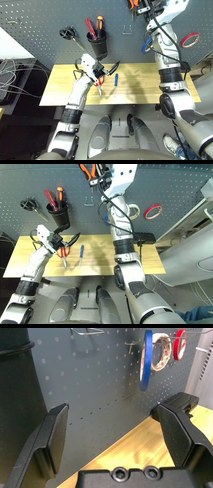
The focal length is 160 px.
Q: Need the camera-distance difference: the point at (x=146, y=418) minus the point at (x=118, y=395). Use meters. Just the number.
A: 0.167
Q: What's the 3D distance the point at (x=72, y=450) to the point at (x=126, y=355)? Use meters. Just the number.
A: 0.210
Q: Judging by depth only, is the point at (x=72, y=450) nearer to the viewer than the point at (x=52, y=351)?
A: no
Q: Given the point at (x=59, y=344) and the point at (x=95, y=414), return the one closer to the camera.
A: point at (x=59, y=344)
Q: For the log: distance between the point at (x=95, y=414) and the point at (x=146, y=418)? Use meters. Just the number.
A: 0.245
Q: What distance is the point at (x=126, y=355) from the camera at? Use meters. Just the number.
A: 0.300
Q: distance from the point at (x=118, y=395) to the point at (x=59, y=344)? Use meters. Just the number.
A: 0.164
